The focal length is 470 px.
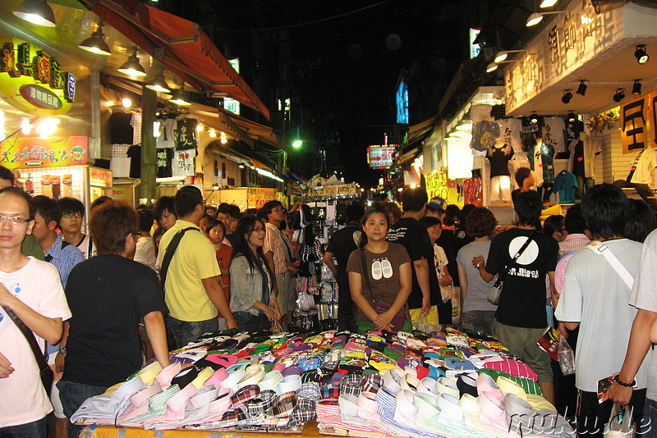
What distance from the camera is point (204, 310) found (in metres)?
4.39

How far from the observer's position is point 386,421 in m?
2.26

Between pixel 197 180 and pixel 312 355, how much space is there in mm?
9306

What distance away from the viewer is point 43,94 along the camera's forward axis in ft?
18.8

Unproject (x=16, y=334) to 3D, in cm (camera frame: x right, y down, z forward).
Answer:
(-173, 64, 259)

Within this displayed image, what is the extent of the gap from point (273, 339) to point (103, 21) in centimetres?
469

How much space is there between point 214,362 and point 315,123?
5302 centimetres

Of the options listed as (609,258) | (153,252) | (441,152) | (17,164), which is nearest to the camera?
(609,258)

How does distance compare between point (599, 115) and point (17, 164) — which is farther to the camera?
point (599, 115)

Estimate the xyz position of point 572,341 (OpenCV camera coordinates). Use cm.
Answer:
(246, 124, 470)

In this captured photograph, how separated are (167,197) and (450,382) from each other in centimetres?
434

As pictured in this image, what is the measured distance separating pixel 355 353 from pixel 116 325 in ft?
5.12

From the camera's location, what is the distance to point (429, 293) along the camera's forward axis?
526cm

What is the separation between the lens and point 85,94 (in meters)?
7.53

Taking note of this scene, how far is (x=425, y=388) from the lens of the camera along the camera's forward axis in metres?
2.46

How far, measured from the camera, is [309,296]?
795 centimetres

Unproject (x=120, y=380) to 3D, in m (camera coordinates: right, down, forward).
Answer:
(-1.35, 1.05, 3.03)

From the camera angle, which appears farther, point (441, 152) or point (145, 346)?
point (441, 152)

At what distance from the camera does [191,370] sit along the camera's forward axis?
8.73ft

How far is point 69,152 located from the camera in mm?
7090

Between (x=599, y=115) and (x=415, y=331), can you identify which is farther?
(x=599, y=115)

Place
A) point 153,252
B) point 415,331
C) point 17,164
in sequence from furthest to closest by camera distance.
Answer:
1. point 17,164
2. point 153,252
3. point 415,331

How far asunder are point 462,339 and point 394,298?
3.91ft
